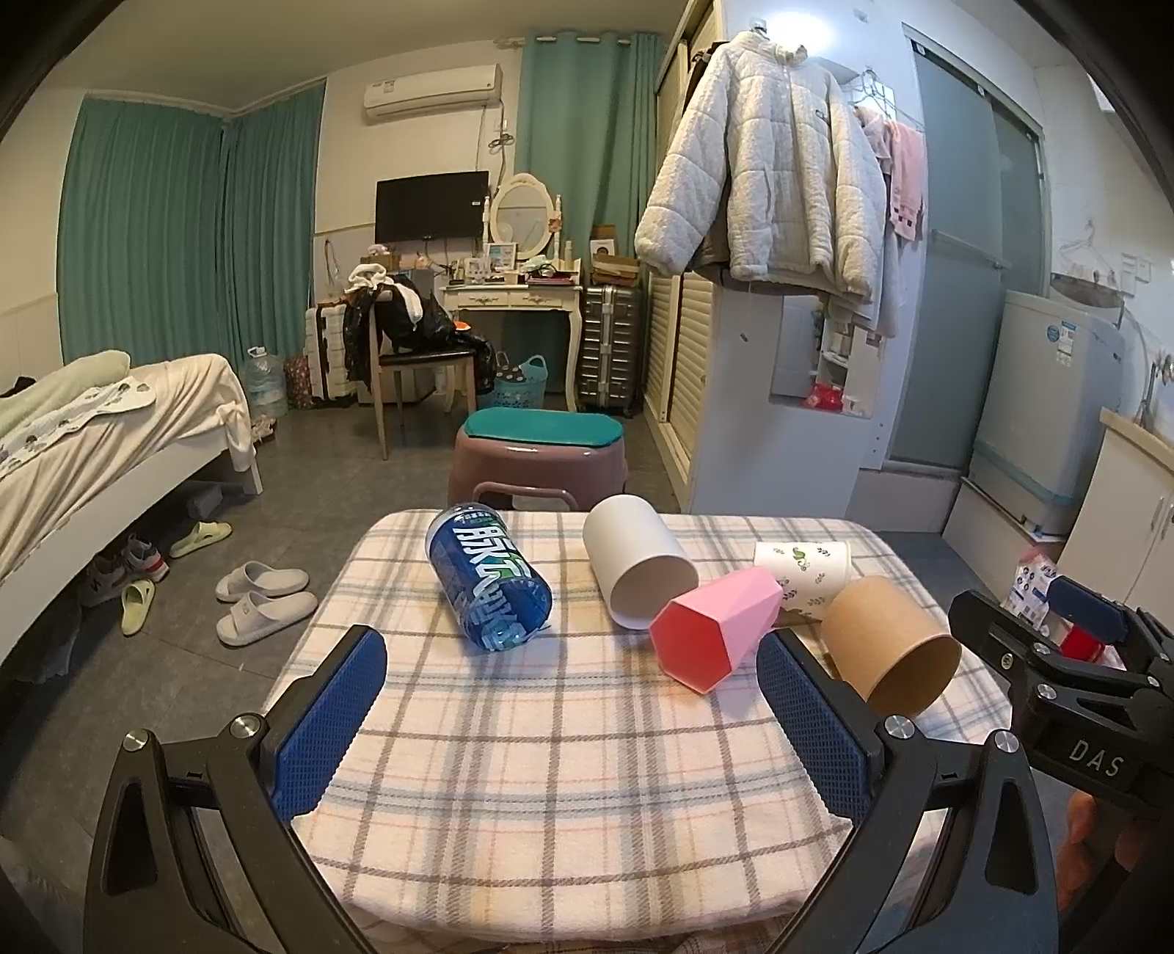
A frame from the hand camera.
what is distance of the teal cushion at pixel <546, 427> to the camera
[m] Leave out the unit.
0.870
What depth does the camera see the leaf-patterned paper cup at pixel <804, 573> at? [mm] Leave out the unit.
321
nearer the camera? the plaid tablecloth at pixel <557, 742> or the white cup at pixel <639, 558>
plaid tablecloth
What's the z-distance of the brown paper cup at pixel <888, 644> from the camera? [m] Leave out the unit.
0.218
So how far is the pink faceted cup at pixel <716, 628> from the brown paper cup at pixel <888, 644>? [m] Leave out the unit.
0.115
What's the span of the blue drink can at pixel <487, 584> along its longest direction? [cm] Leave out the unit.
11.8
